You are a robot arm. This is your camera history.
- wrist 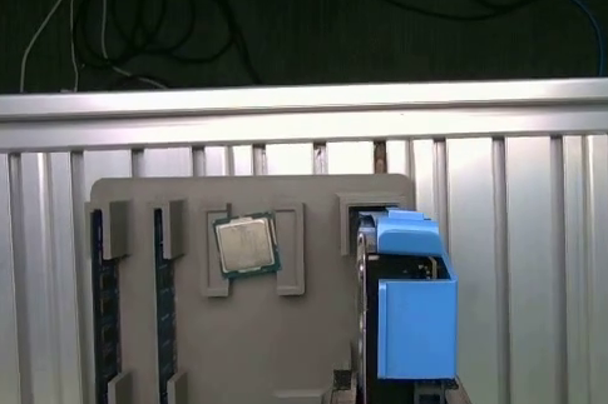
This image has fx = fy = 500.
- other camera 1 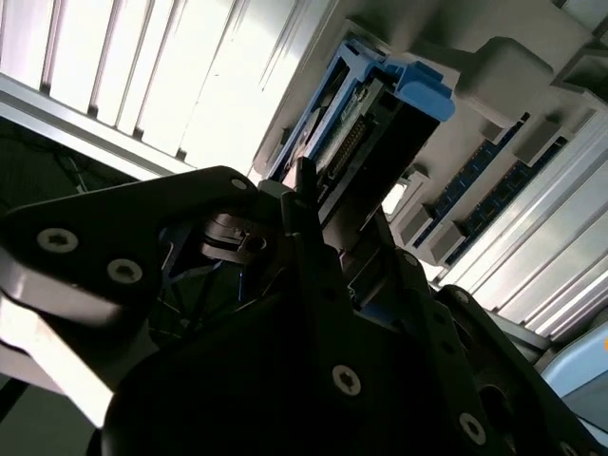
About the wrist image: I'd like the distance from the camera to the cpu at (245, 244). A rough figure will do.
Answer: 0.31 meters.
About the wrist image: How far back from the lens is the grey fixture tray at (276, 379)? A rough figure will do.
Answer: 0.32 meters.
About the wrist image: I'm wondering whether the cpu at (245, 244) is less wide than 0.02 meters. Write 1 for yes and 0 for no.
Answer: 0
